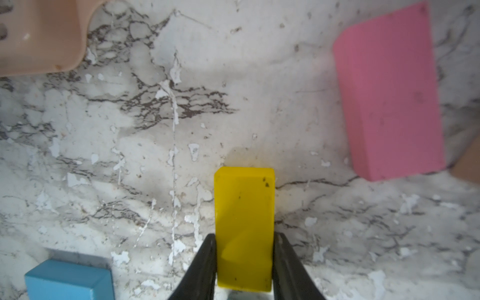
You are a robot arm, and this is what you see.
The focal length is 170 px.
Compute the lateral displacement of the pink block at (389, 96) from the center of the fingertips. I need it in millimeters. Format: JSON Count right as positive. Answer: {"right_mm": 59}
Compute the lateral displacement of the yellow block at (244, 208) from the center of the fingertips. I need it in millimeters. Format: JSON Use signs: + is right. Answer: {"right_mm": 1}
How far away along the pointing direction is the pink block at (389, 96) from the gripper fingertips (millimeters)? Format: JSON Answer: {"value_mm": 7}
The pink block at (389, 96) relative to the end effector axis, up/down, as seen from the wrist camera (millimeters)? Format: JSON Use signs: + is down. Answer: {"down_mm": -75}
